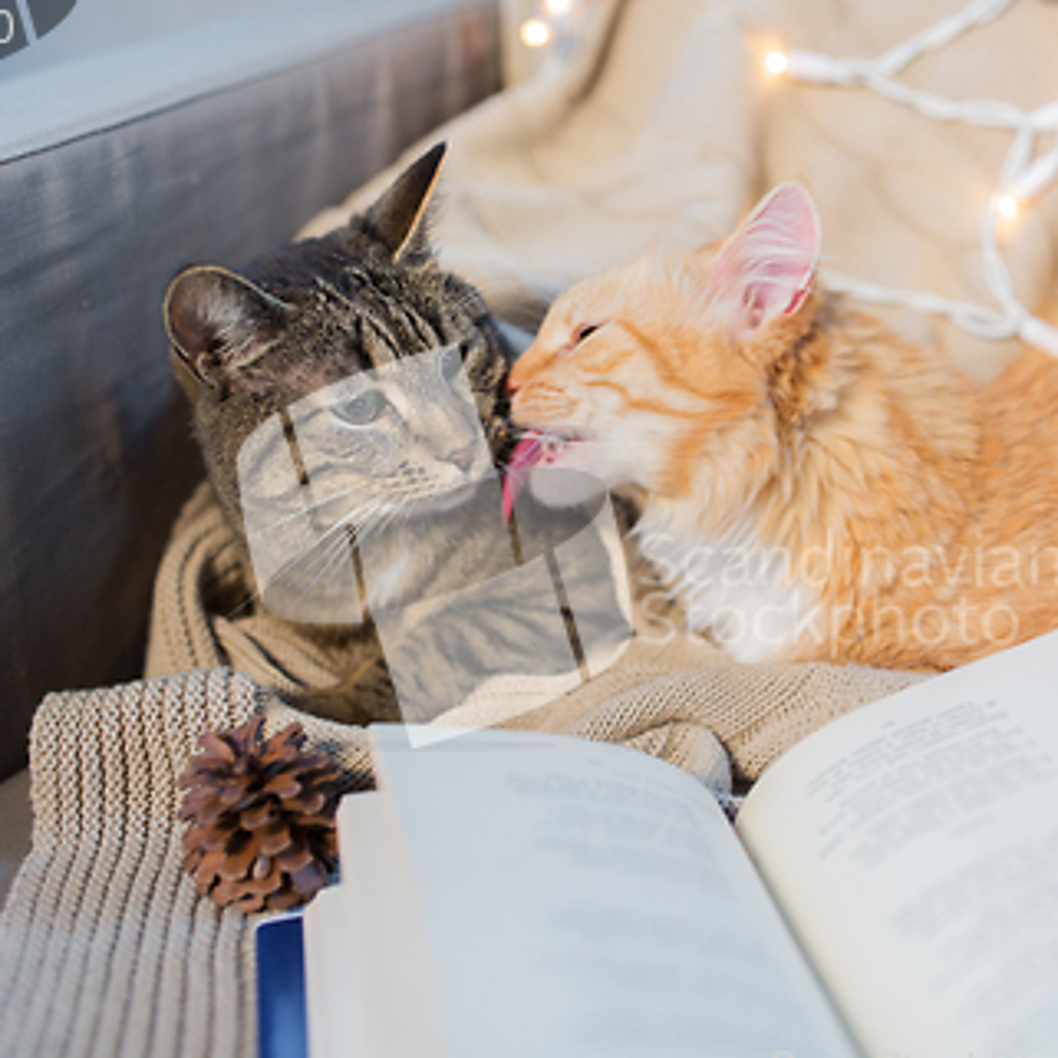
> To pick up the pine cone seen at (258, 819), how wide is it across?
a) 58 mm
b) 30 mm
a)
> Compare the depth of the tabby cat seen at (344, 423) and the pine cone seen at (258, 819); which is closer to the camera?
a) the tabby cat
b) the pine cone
b)
